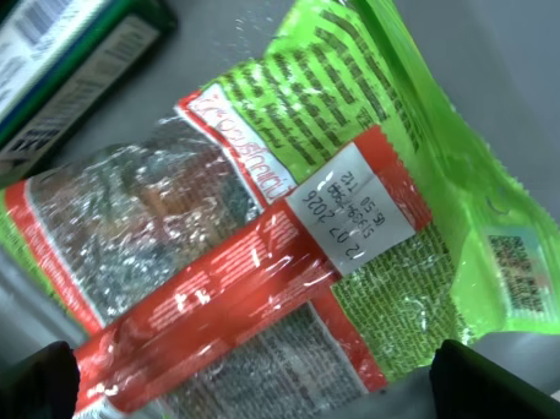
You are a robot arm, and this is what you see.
**how much further forward from the fingertips to the printed barcode at <44, 17>**
~53 millimetres

**What left-right and up-down translation of the end effector aligns it with the printed barcode at <44, 17>, leaving depth alone?**
59 millimetres to the left / 75 millimetres up

